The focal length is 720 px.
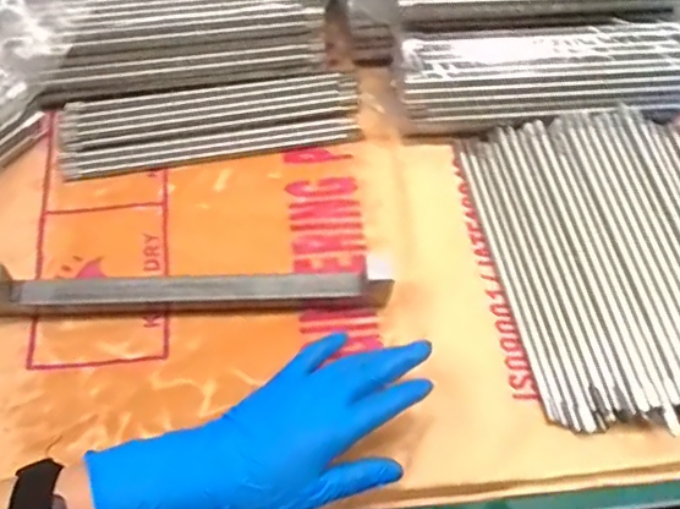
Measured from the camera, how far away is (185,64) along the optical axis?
57.3 cm

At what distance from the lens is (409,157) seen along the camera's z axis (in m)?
0.584

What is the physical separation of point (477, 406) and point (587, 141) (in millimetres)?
233

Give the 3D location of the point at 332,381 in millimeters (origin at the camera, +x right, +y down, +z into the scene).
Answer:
(-5, 78, 443)

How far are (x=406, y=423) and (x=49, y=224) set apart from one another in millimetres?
294

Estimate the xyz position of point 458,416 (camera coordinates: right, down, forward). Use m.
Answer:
(0.078, 0.107, 0.476)

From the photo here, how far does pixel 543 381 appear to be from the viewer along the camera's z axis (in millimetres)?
499

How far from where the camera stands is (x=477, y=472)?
1.520 feet

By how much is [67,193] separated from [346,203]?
0.695 ft

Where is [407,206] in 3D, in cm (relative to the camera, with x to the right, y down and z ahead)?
(5.3, -3.8, 56.2)

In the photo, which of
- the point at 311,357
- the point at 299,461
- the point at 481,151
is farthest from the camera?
the point at 481,151

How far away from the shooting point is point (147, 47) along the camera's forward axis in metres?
0.556

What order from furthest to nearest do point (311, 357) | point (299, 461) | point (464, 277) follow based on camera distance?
point (464, 277)
point (311, 357)
point (299, 461)

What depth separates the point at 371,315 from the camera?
20.34 inches

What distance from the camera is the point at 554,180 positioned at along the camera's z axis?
56.3 centimetres

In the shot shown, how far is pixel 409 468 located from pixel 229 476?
0.125 meters

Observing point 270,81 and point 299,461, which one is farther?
point 270,81

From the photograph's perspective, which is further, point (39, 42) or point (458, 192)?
point (458, 192)

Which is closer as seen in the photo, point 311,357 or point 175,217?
point 311,357

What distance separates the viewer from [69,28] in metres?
0.515

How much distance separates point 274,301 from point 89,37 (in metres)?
0.236

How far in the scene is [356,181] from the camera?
1.873 feet

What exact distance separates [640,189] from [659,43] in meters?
0.117
